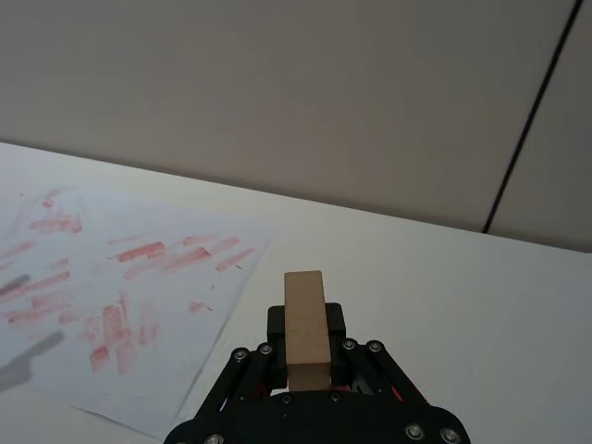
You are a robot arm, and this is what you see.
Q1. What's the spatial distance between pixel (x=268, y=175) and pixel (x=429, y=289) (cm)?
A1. 20.3 centimetres

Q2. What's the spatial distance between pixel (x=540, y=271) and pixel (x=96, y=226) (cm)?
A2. 42.1 centimetres

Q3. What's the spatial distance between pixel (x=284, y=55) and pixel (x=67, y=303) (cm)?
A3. 28.3 centimetres

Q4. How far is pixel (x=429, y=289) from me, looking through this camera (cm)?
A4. 30.1 centimetres

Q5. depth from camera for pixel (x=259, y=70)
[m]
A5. 0.327 metres

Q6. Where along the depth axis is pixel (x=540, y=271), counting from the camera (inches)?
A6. 12.0 inches

